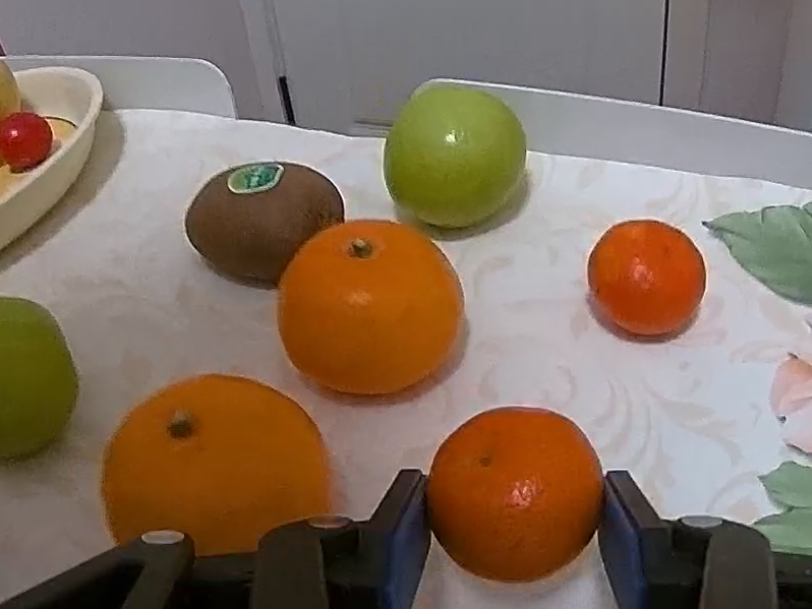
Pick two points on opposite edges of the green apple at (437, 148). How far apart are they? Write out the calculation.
Physical size ~ 5.3 cm
Edges: (393, 124), (514, 189)
Size in the image = sqrt((514 - 393)**2 + (189 - 124)**2) = 137 px
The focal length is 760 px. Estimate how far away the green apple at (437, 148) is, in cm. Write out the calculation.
Distance from the camera = focal length * physical size / size in the image = 760 * 5.3 / 137 = 29.4 cm
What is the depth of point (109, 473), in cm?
16.7
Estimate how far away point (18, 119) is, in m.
0.343
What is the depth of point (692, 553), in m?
0.099
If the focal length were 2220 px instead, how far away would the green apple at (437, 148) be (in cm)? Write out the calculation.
Distance from the camera = focal length * physical size / size in the image = 2220 * 5.3 / 137 = 85.9 cm
